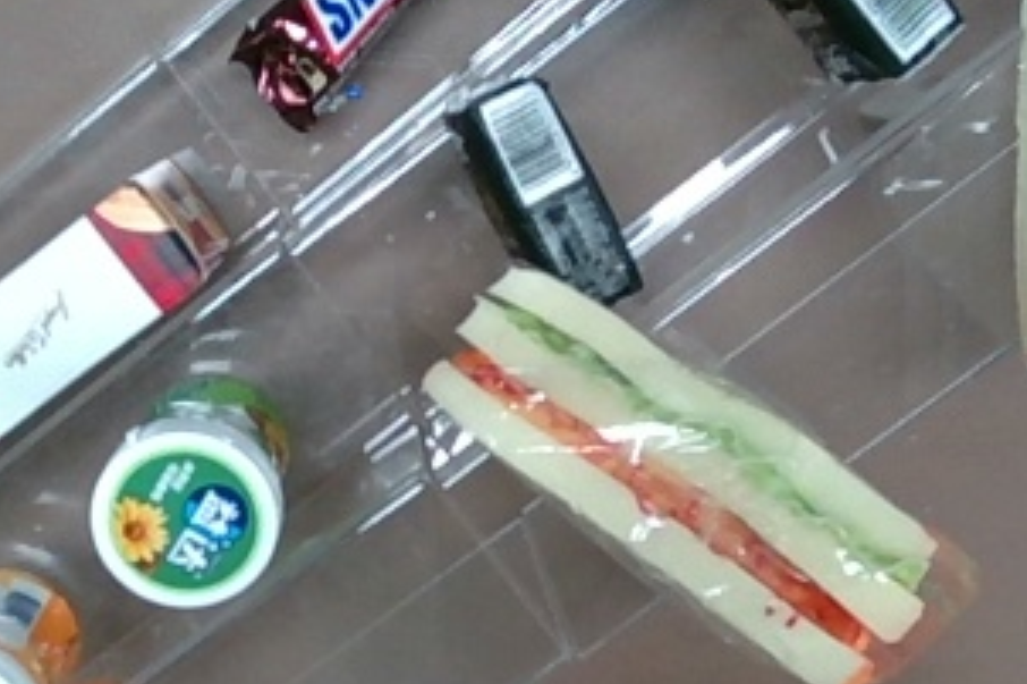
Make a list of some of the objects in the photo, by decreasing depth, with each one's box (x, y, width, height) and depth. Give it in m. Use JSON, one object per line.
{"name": "chocolate bar", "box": [449, 78, 194, 225], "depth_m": 0.386}
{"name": "white bottle green label", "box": [109, 449, 153, 143], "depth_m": 0.384}

